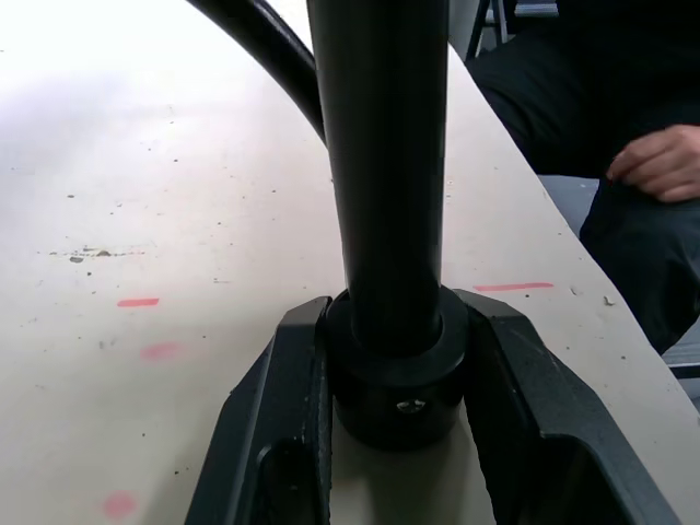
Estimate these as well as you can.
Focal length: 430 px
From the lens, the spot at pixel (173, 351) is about 10.3 cm away.
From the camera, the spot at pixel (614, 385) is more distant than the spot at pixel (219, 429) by 3.4 cm.
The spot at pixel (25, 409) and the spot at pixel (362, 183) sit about 9.1 cm from each other.
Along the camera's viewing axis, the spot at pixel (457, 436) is 8.8 cm out.
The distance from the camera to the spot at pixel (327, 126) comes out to 6.1 cm.
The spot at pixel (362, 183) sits 6.0 cm from the camera.
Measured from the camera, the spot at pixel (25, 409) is 9.3 cm away.
